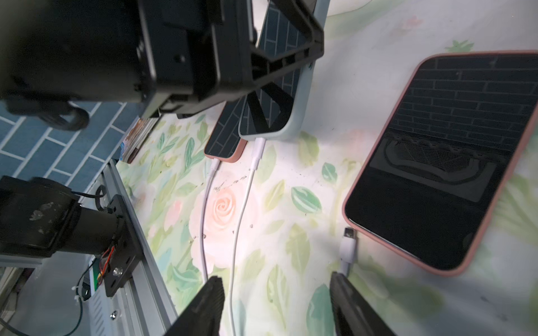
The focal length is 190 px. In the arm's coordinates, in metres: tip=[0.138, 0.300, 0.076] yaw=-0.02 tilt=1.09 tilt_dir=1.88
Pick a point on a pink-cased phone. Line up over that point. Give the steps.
Pink-cased phone: pixel (456, 271)
Spot straight below the gripper: (317, 286)
Offset right in the image: about 0.083 m
Offset up in the image: about 0.006 m
Image right, in the arm's axes = (cos(yaw), sin(yaw)) = (cos(-0.02), sin(-0.02)) = (1.000, -0.020)
Image up, in the arm's axes = (-sin(yaw), cos(yaw)) = (0.020, 1.000)
Move = offset right * image right + offset up * image up = 0.083 * (1.000, -0.020) + 0.006 * (0.020, 1.000) = (0.083, 0.004) m
Target = tip + move = (0.138, 0.300) + (0.083, 0.004) = (0.221, 0.304) m
Distance to move = sqrt(0.083^2 + 0.004^2) = 0.083 m
Lined up before the move (within 0.02 m)? 0.083 >= 0.02, so no
